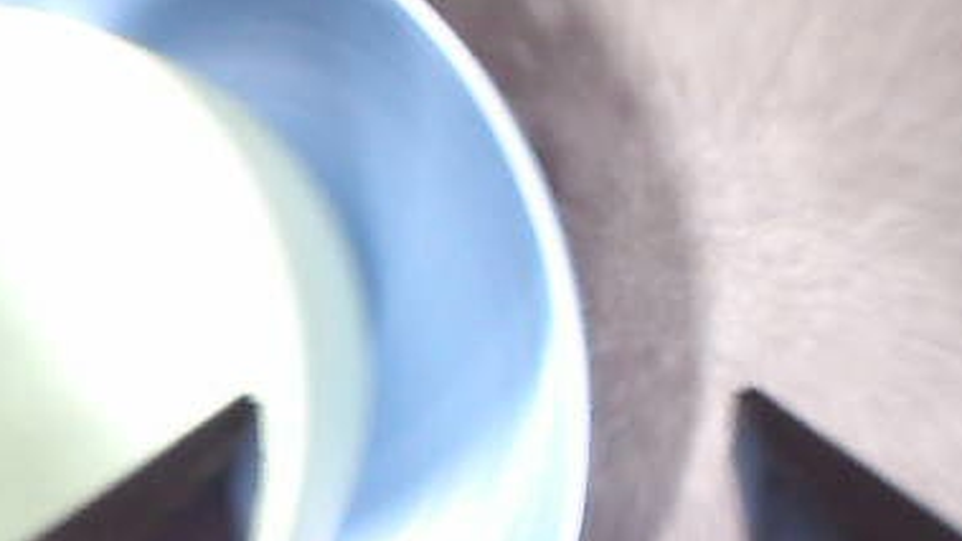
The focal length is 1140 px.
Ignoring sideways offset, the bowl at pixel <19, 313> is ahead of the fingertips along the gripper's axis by 0.13 meters.
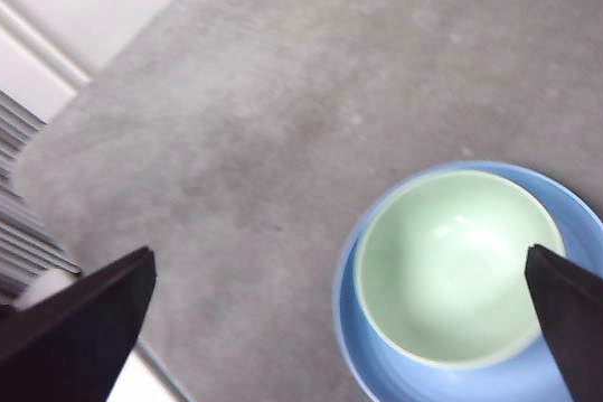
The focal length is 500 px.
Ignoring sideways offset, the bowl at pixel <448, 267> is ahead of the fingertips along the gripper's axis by 0.22 meters.
